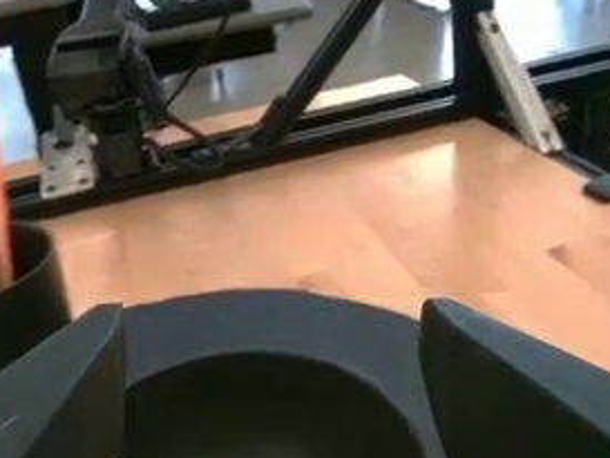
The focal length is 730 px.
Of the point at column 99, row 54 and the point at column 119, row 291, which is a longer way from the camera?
the point at column 99, row 54
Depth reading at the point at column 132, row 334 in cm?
about 48.0 cm
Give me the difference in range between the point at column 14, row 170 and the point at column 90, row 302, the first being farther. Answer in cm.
about 23.9 cm
